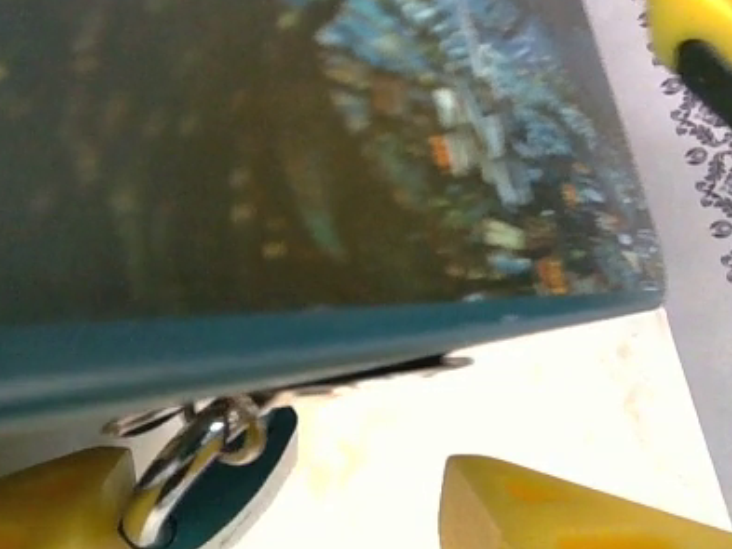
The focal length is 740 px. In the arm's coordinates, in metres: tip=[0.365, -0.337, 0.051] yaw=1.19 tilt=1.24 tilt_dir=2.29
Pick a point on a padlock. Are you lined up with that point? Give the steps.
Padlock: pixel (243, 499)
Spot straight below the gripper: (230, 496)
Gap right in the picture ≈ 0.002 m
Gap up in the picture ≈ 0.000 m
Picture right, in the arm's axes = (cos(yaw), sin(yaw)) = (cos(1.19), sin(1.19)) = (0.372, 0.928)
Picture up, in the arm's axes = (-sin(yaw), cos(yaw)) = (-0.928, 0.372)
Move = gap right × picture right + gap up × picture up = 0.002 × (0.372, 0.928) + 0.000 × (-0.928, 0.372) = (0.001, 0.002) m
New position = tip + move = (0.365, -0.337) + (0.001, 0.002) = (0.366, -0.335) m
Distance to move = √(0.001² + 0.002²) = 0.002 m
Lined up (within 0.02 m)? 0.002 < 0.02, so yes
